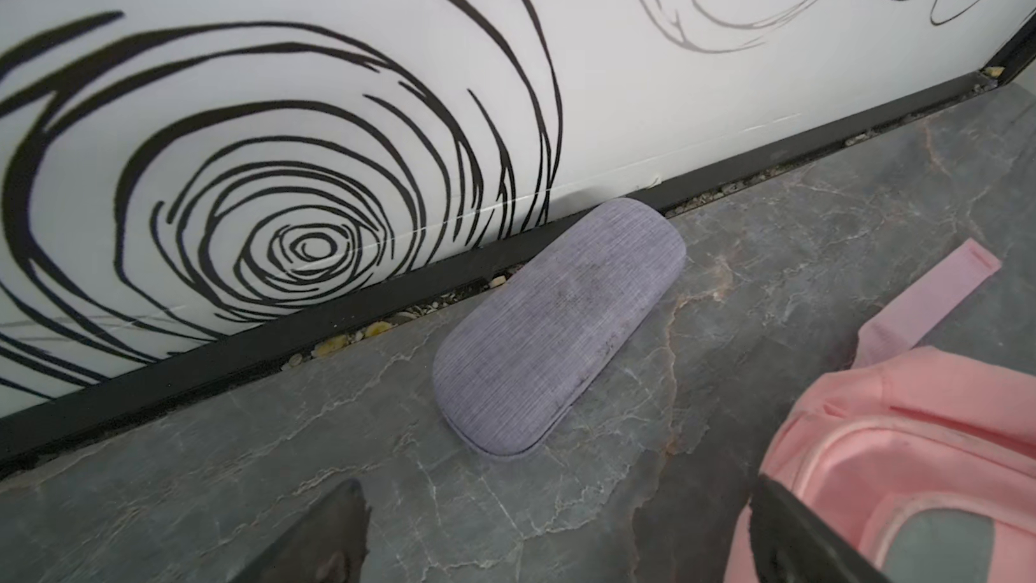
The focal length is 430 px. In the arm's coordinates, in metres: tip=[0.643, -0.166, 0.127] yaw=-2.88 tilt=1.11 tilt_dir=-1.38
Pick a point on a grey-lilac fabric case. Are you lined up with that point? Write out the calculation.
Grey-lilac fabric case: at (533, 345)
Spot straight below the gripper: (522, 549)
Offset right in the picture ≈ -0.001 m
Offset up in the picture ≈ 0.072 m
Picture right, in the arm's axes = (cos(yaw), sin(yaw)) = (cos(-2.88), sin(-2.88)) = (-0.966, -0.259)
Picture up, in the arm's axes = (-sin(yaw), cos(yaw)) = (0.259, -0.966)
Move = offset right * picture right + offset up * picture up = -0.001 * (-0.966, -0.259) + 0.072 * (0.259, -0.966) = (0.020, -0.069) m
Goal = tip + move = (0.643, -0.166) + (0.020, -0.069) = (0.663, -0.235) m
Distance to move = sqrt(0.020^2 + (-0.069)^2) = 0.072 m
Lined up (within 0.02 m)? 0.072 >= 0.02, so no
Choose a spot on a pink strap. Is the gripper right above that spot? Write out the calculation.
Pink strap: at (894, 331)
Spot straight below the gripper: (522, 549)
Offset right in the picture ≈ 0.231 m
Offset up in the picture ≈ 0.107 m
Picture right, in the arm's axes = (cos(yaw), sin(yaw)) = (cos(-2.88), sin(-2.88)) = (-0.966, -0.259)
Picture up, in the arm's axes = (-sin(yaw), cos(yaw)) = (0.259, -0.966)
Move = offset right * picture right + offset up * picture up = 0.231 * (-0.966, -0.259) + 0.107 * (0.259, -0.966) = (-0.195, -0.163) m
Goal = tip + move = (0.643, -0.166) + (-0.195, -0.163) = (0.448, -0.329) m
Distance to move = sqrt((-0.195)^2 + (-0.163)^2) = 0.254 m
Lined up (within 0.02 m)? 0.254 >= 0.02, so no
